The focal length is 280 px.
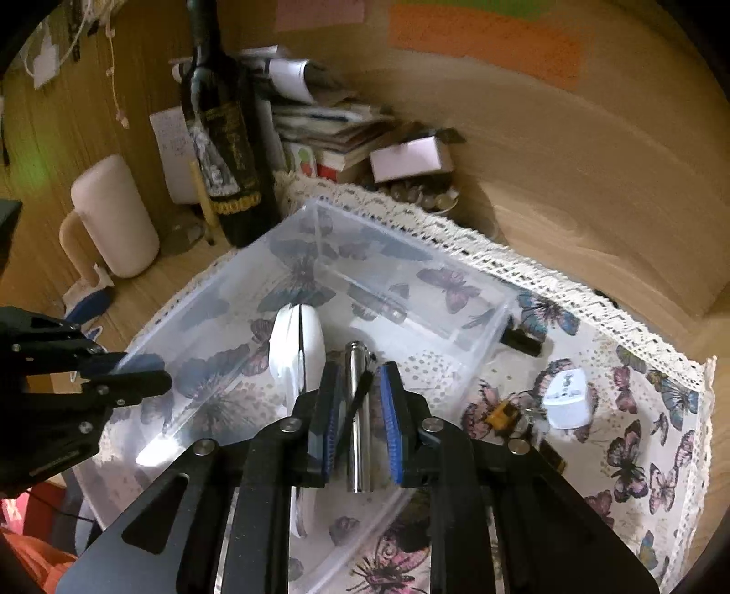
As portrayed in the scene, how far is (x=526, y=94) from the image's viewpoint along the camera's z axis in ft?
0.608

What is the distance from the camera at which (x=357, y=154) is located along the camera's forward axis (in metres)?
0.258

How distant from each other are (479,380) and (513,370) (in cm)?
3.4

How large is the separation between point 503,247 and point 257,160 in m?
0.256

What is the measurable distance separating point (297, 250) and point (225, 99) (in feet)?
0.523

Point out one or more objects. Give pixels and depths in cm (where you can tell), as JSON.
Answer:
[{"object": "white plug adapter", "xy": [568, 400], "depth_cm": 14.5}, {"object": "butterfly cloth", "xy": [639, 457]}]

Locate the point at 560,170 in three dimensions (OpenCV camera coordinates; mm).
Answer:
(218, -143, 220)

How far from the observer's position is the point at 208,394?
186 millimetres

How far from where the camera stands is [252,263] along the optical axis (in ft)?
0.596

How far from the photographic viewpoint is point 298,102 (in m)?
0.245

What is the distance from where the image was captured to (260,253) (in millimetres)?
183

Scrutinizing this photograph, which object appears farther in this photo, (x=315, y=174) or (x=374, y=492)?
(x=315, y=174)

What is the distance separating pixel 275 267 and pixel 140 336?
17.0 centimetres

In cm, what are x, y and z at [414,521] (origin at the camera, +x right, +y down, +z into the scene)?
(3.6, 13.4, 13.4)

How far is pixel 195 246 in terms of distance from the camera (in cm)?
31.8

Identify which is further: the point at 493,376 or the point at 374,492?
the point at 493,376

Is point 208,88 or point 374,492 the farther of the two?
point 208,88

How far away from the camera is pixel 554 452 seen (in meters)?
0.149
